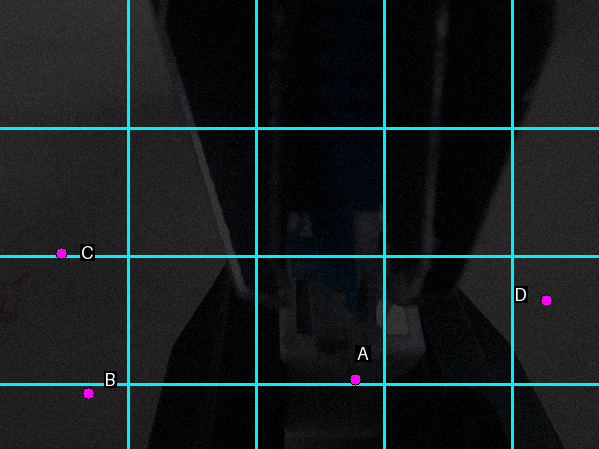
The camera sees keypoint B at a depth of 94 millimeters.
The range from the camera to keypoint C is 115 millimeters.
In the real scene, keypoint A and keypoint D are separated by 58 millimeters, point to point.
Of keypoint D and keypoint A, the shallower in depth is keypoint A.
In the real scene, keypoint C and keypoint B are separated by 38 millimeters, point to point.
